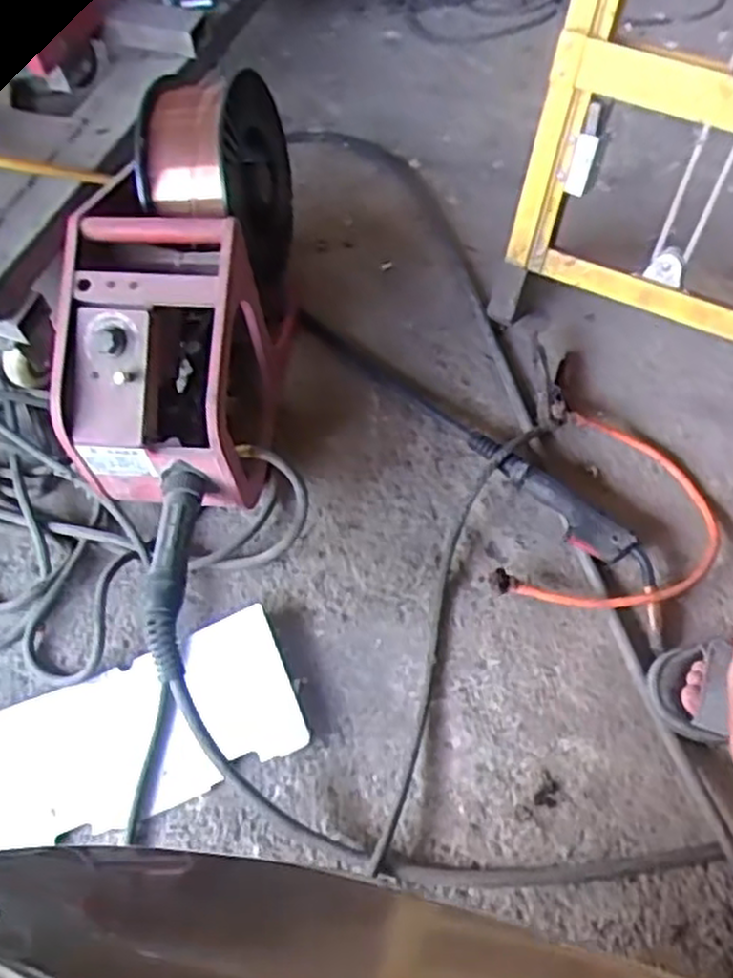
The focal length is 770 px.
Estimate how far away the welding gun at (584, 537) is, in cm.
95.1
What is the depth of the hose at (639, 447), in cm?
94.3
